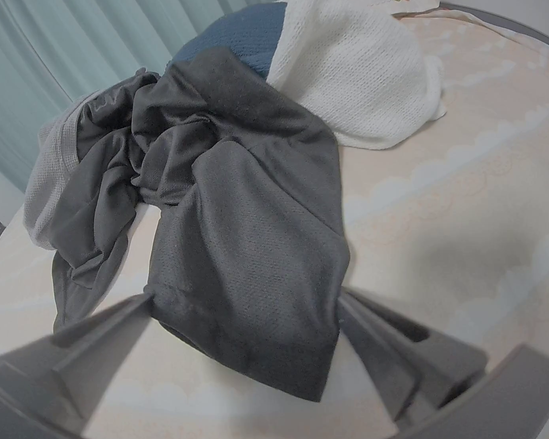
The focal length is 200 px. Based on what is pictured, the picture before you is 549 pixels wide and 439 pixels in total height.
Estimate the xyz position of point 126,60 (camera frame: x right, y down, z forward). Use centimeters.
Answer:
(-86.6, -95.7, 80.2)

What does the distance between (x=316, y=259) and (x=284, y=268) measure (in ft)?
0.049

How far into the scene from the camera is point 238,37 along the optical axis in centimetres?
12.7

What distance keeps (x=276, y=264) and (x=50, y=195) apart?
0.867 feet

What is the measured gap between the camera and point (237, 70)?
0.115 metres

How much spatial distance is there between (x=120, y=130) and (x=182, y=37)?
3.871ft

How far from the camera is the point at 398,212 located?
10.2 centimetres

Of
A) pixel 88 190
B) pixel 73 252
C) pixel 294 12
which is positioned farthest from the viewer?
pixel 88 190

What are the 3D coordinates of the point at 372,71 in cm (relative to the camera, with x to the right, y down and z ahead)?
(6.2, -8.3, 9.9)

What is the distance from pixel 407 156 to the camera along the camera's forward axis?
4.64 inches

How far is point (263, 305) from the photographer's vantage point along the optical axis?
0.287 feet

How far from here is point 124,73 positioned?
852 mm

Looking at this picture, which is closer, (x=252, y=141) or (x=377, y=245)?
(x=377, y=245)

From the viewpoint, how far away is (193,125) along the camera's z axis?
0.486 ft

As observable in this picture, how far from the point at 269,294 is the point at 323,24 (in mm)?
141

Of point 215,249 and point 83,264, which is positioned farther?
point 83,264

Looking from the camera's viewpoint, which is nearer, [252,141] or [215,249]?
[215,249]

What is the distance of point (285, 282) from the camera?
3.60 inches

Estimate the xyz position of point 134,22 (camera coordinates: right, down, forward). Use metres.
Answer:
(-0.745, -1.106, 0.650)

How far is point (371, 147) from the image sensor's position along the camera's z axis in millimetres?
130

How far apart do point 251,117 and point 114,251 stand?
0.504ft

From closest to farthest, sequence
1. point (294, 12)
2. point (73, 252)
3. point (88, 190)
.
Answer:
point (294, 12), point (73, 252), point (88, 190)

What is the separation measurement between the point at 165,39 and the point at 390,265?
1421 millimetres
